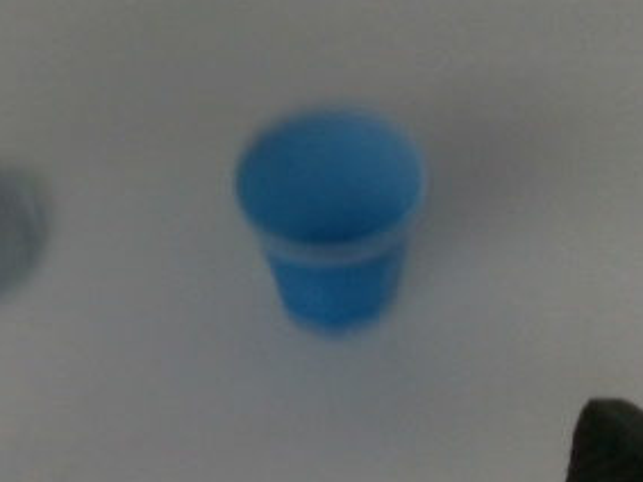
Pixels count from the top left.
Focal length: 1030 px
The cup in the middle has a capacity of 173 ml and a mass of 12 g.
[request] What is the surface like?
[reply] It is a plain, smooth-looking grey surface.
[request] Tell me the distance from the viewpoint to point (330, 385). (Unit: mm) Answer in a sentence.
[reply] The depth is 407 mm.
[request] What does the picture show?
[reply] A blurry view of an upright blue cup on a plain grey surface, with part of a grey rounded object at the left edge and a dark gripper tip at the lower right.
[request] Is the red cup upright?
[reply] The upright cup in the middle is blue, not red.
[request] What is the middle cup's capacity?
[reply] The middle cup's capacity is 173 ml.
[request] How much distance lies between point (180, 369) and point (214, 337), point to point in mm? Answer in a sentence.
[reply] It's about 19 mm.
